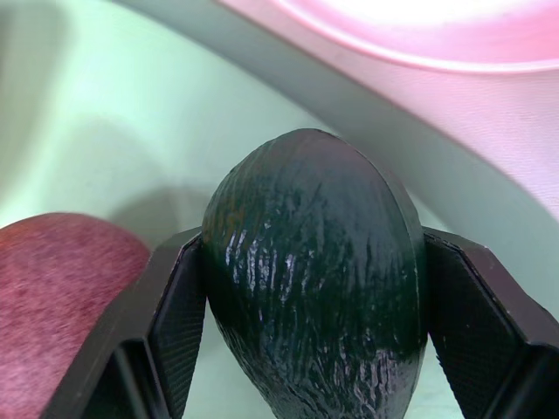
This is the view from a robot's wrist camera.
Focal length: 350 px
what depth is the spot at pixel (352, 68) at ~11.8 cm.
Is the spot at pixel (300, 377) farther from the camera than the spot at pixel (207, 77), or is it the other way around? The spot at pixel (207, 77).
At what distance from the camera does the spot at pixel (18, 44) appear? ~14.0 cm.
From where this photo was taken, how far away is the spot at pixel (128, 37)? ~13.3 cm.
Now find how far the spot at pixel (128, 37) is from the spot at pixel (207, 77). ~3.7 cm.
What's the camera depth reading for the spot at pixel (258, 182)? ~7.5 cm.
